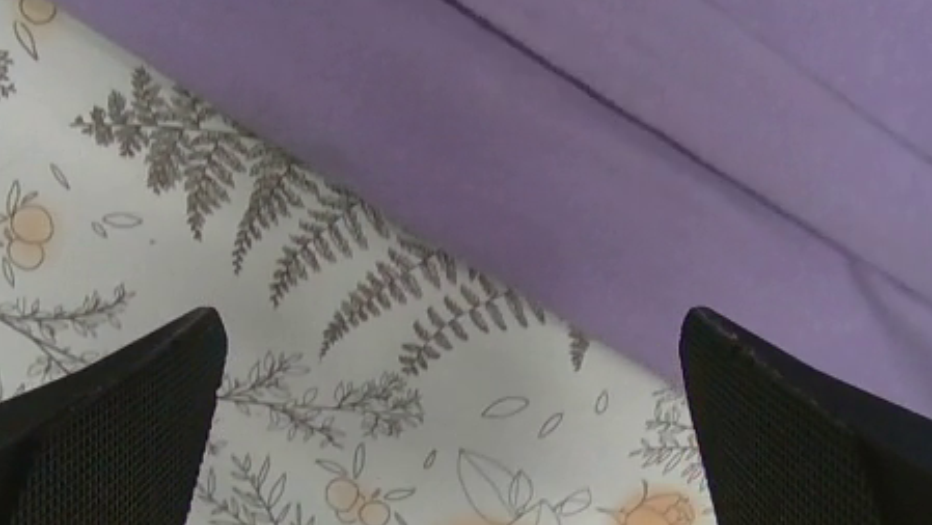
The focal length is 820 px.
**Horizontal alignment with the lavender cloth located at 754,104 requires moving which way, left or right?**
right

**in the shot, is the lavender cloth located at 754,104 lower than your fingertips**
no

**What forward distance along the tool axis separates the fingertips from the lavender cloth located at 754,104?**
7.7 cm

